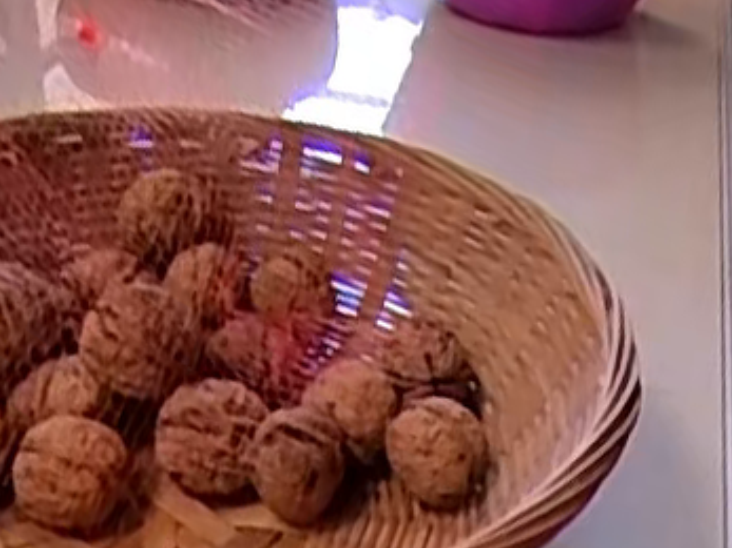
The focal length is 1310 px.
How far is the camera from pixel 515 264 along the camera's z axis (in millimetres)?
451

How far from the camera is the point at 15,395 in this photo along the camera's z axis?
428 mm

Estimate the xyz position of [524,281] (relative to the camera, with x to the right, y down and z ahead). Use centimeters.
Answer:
(5.4, 0.2, 44.7)

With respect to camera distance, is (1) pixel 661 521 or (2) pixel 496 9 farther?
(2) pixel 496 9

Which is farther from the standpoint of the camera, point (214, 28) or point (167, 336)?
point (214, 28)

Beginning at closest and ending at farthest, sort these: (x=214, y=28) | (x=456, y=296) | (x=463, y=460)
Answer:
(x=463, y=460), (x=456, y=296), (x=214, y=28)

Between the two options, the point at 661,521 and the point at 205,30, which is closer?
the point at 661,521

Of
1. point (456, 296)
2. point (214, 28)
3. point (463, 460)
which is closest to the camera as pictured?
point (463, 460)

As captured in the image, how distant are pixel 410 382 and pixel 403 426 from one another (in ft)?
0.08

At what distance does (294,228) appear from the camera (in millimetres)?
502

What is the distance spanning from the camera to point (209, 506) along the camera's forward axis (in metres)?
0.41

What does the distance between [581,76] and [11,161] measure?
0.54m

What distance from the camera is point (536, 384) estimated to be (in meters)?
0.42

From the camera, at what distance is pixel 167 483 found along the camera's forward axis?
1.341ft

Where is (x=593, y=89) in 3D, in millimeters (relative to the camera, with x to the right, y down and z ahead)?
(164, -133, 942)

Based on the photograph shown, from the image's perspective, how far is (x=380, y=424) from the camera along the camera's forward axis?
412 millimetres

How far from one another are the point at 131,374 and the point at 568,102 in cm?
60.2

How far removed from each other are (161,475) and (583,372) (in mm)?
133

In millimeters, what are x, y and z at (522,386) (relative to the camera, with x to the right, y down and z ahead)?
(51, 37, 427)

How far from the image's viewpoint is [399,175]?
481mm

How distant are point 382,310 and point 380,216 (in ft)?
0.12

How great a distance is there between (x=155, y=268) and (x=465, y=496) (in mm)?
143

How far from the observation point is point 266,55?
3.067ft
